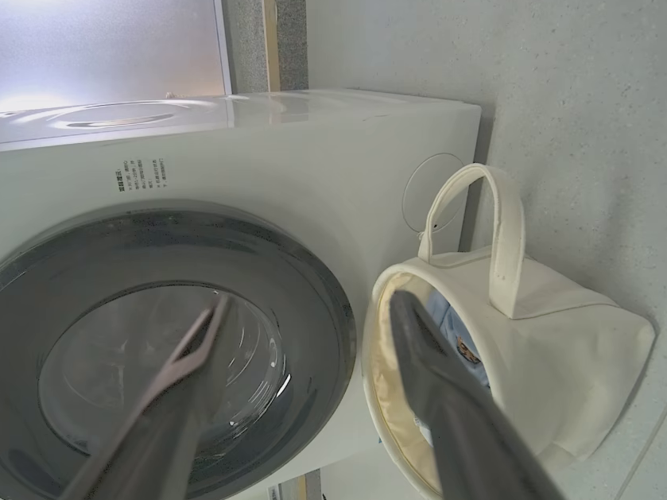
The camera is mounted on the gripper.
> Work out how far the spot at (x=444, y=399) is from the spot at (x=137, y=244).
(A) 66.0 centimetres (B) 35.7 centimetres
(B) 35.7 centimetres
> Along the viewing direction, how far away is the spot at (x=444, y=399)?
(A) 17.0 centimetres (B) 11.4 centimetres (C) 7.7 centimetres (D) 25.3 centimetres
(C) 7.7 centimetres
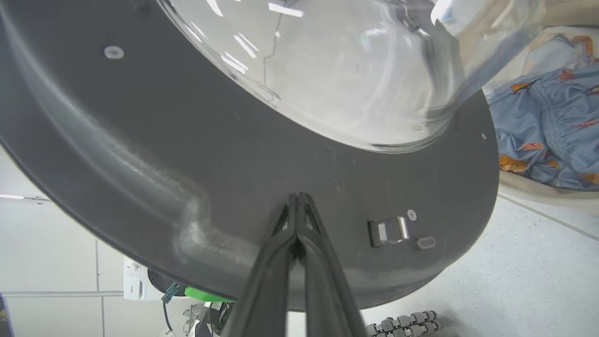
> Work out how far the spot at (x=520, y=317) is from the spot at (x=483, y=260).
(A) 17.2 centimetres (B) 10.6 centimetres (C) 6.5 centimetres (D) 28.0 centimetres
(B) 10.6 centimetres
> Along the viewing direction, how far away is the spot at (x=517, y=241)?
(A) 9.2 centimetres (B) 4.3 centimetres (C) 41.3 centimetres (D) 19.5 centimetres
(C) 41.3 centimetres
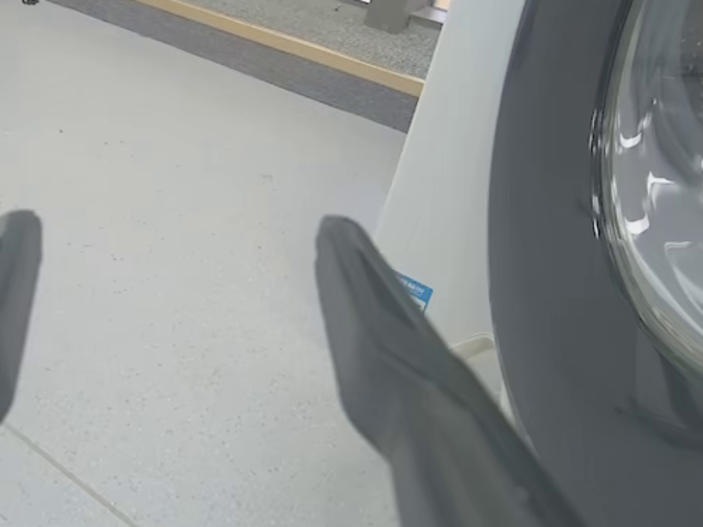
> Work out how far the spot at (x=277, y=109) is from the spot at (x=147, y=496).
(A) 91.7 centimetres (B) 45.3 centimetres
(A) 91.7 centimetres
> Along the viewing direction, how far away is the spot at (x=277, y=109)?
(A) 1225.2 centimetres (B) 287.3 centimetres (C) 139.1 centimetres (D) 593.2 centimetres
(C) 139.1 centimetres
